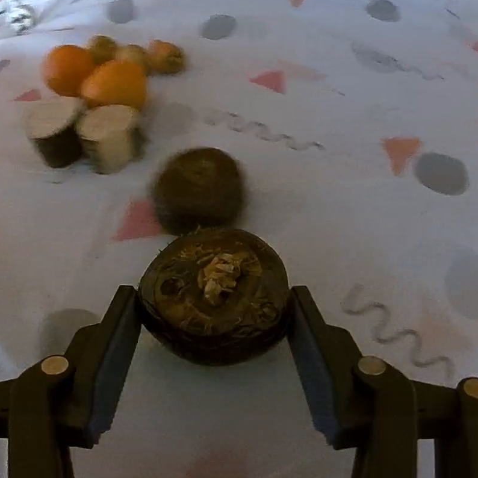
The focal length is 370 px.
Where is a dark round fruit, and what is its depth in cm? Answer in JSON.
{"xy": [207, 327], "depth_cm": 10.0}
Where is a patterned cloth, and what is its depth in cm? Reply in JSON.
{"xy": [462, 148], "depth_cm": 16.7}
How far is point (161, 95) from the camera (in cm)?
23.4
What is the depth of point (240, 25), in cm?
27.3
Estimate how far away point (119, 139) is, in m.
0.183
